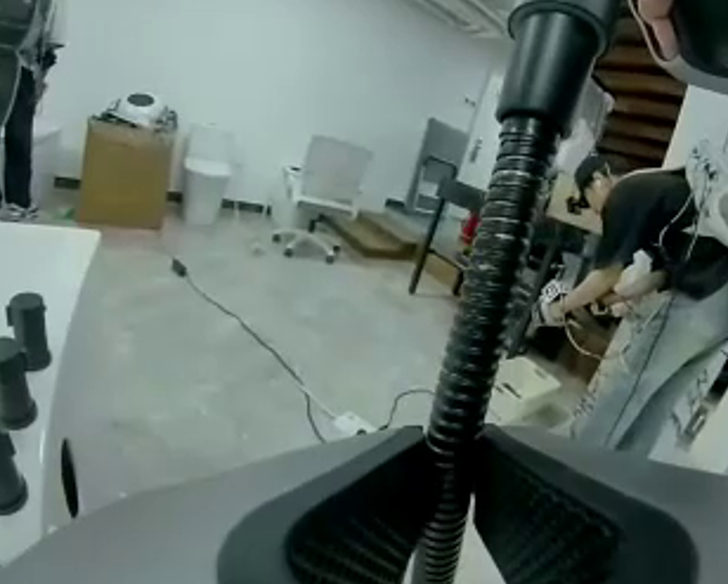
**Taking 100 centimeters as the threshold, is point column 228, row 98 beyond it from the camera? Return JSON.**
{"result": true}

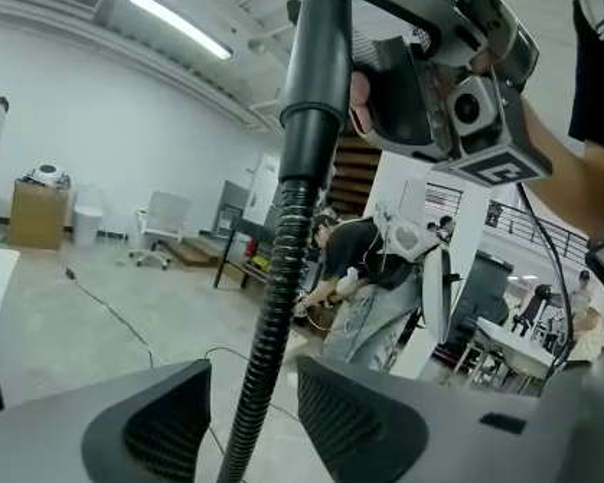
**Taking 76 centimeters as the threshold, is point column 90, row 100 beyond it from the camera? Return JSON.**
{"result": true}

